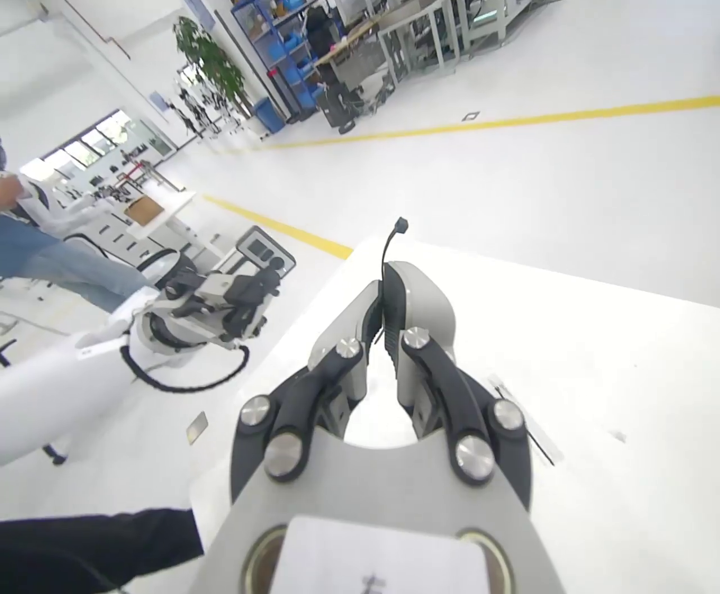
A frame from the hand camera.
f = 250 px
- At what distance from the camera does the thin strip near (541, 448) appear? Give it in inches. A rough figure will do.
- I'd say 11 inches.
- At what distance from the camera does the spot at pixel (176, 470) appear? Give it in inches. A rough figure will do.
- I'd say 52 inches.
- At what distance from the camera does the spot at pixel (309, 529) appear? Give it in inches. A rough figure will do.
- I'd say 2 inches.
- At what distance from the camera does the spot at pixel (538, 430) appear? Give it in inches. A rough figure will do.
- I'd say 11 inches.
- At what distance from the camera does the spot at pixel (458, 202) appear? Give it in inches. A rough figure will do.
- I'd say 64 inches.
